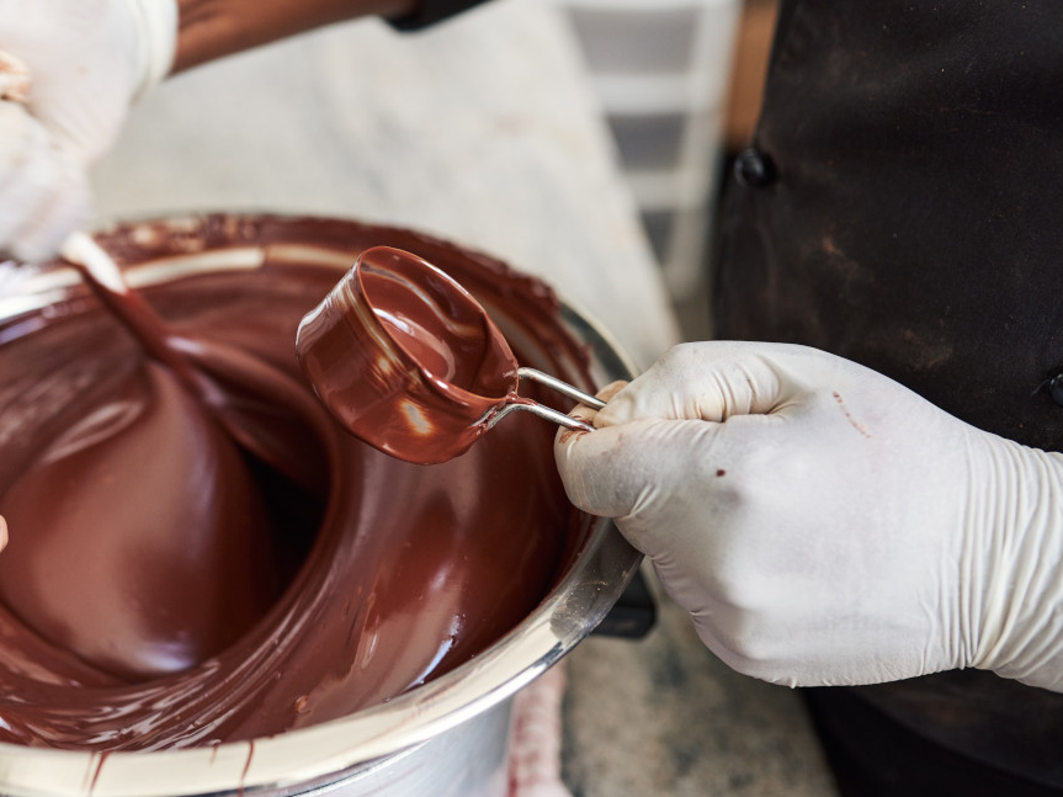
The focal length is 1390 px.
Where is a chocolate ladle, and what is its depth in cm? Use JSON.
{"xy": [416, 361], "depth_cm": 38.7}
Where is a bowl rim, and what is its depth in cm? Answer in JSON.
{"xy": [125, 770], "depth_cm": 34.0}
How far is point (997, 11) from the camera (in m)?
0.42
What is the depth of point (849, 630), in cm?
38.3
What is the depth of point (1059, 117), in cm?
40.2
